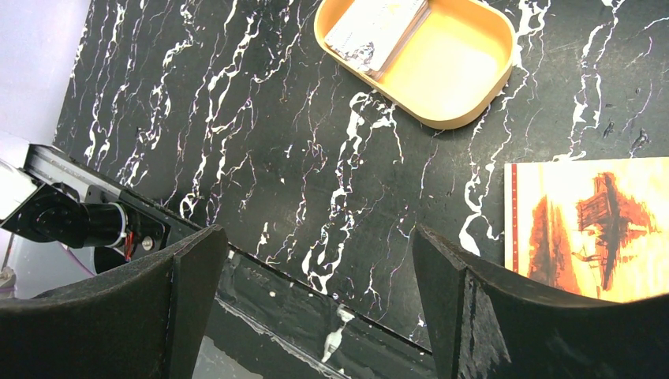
Would pushing the orange-brown book at column 584, row 229 to the left, as seen from the camera, move it toward the credit cards at column 379, row 31? -> Yes
If a robot misplaced the credit cards at column 379, row 31 onto the orange-brown book at column 584, row 229's location, which direction in the image fixes it, right or left? -> Left
